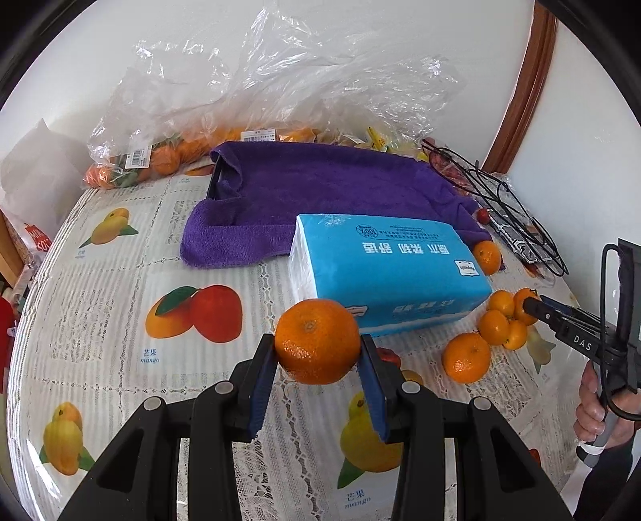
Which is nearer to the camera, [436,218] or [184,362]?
[184,362]

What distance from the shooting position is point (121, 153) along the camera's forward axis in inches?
8.61

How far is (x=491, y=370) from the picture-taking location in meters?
0.181

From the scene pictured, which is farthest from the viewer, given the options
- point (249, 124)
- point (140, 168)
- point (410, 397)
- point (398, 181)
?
point (398, 181)

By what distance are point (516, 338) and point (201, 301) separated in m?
0.297

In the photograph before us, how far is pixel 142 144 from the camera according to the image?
0.231 m

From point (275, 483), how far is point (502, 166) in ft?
2.744

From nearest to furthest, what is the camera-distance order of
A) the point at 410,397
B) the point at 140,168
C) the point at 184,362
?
the point at 410,397, the point at 184,362, the point at 140,168

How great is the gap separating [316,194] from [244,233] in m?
0.142

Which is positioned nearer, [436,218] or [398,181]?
[436,218]

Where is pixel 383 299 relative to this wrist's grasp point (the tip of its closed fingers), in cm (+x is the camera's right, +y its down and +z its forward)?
(4.0, -2.2, 1.3)

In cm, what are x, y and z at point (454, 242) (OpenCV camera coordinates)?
(12.1, -3.2, 19.2)

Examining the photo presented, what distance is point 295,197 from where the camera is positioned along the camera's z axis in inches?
11.20

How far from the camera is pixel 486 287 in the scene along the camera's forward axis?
171 millimetres

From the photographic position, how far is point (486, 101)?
394 mm

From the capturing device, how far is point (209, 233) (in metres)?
0.183

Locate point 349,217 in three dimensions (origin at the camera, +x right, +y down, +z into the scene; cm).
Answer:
(2.5, -4.6, 18.2)

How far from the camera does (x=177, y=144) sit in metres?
0.290

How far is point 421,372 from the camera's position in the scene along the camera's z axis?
0.175 meters

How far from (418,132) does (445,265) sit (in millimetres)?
226

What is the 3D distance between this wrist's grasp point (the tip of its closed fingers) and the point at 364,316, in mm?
36

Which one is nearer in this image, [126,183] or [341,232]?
[341,232]

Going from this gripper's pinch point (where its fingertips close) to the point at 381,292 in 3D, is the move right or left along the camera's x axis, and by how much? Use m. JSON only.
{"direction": "right", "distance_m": 0.039}

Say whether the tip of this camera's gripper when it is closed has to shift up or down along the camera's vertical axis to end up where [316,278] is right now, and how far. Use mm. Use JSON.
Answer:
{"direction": "up", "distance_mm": 35}

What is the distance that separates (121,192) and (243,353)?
301mm

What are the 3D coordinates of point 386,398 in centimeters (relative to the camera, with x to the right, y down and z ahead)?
(2.2, 3.8, 6.9)

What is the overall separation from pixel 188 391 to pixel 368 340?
0.405ft
